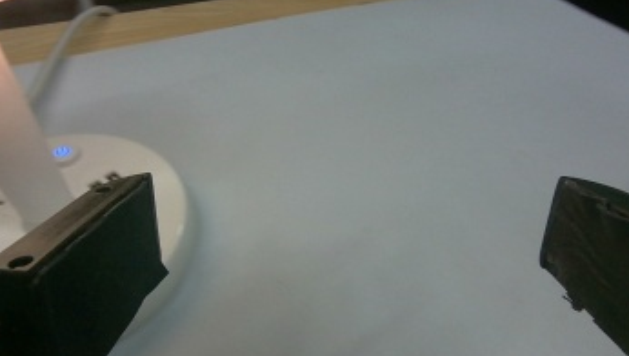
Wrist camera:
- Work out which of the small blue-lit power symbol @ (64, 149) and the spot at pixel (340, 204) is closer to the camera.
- the small blue-lit power symbol @ (64, 149)
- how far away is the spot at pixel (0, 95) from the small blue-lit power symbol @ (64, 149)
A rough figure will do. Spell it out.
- eighty-three millimetres
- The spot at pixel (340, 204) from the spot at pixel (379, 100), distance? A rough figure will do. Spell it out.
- one hundred sixteen millimetres
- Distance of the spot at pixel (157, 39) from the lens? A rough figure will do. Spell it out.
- three hundred sixty-eight millimetres
